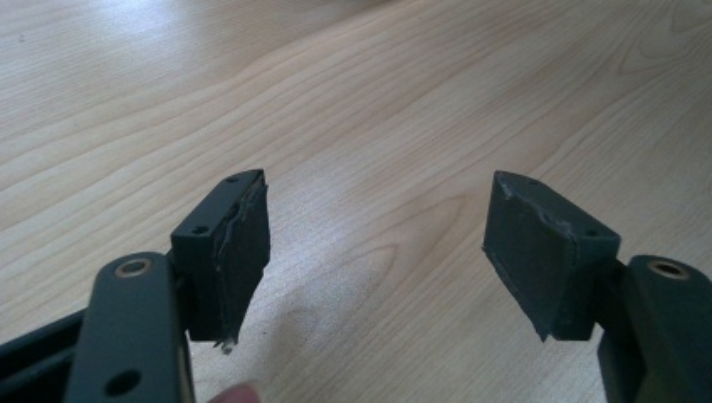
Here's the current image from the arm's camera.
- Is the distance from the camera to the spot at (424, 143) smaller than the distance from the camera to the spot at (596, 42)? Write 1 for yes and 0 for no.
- 1
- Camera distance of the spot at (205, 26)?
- I'd estimate 20.7 centimeters.
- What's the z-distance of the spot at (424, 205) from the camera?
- Depth: 15.5 centimeters.
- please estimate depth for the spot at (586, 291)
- Close to 7.4 centimeters.
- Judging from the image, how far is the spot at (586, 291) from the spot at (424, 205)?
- Close to 8.5 centimeters.
